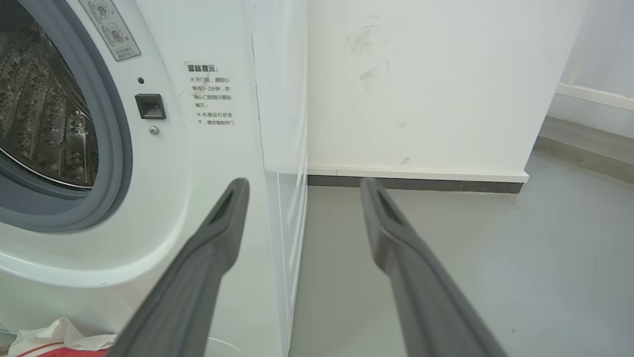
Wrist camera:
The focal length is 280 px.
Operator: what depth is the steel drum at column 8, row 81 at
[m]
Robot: 0.476
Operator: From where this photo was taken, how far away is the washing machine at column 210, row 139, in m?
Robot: 0.232
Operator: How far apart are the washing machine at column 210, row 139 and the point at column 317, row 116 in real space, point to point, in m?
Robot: 0.657
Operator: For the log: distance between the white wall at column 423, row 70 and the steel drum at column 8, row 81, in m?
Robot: 0.918
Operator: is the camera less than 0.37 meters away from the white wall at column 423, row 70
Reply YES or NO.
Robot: NO.
